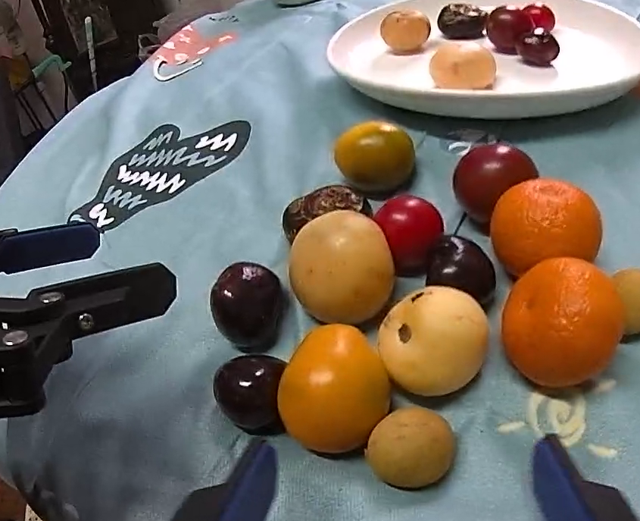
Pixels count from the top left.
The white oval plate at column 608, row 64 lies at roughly 11 inches from the camera.
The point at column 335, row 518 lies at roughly 5 inches from the camera.
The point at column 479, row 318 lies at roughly 6 inches from the camera.
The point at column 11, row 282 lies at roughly 12 inches from the camera.
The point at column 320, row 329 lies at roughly 6 inches from the camera.
